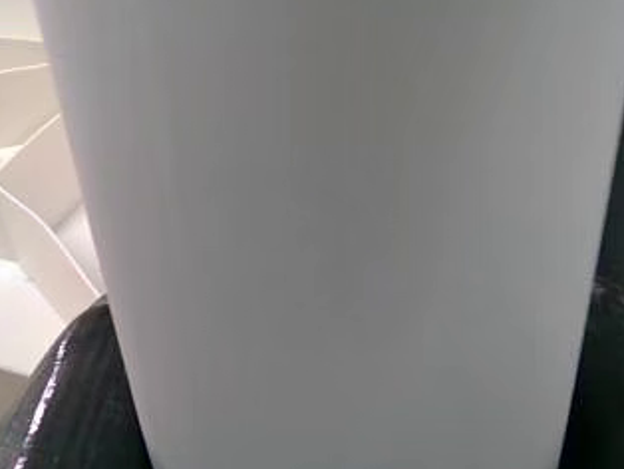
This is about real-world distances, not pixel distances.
[request] Can you estimate how far the spot at (464, 312) is from the spot at (531, 227)?
[reply] 0.7 cm.
[request] I want to know how far the spot at (464, 312) is from the camera.
(a) 5.3 cm
(b) 2.9 cm
(c) 1.6 cm
[reply] a
[request] What is the direct line distance between the spot at (479, 384) and the spot at (199, 400)?
(a) 1.9 cm
(b) 4.1 cm
[reply] a
[request] So how far away from us is the spot at (589, 376) in this picture?
(a) 6.5 cm
(b) 3.7 cm
(c) 11.6 cm
[reply] a
[request] Depth reading at the spot at (531, 227)?
(a) 2.9 cm
(b) 1.6 cm
(c) 5.3 cm
[reply] c
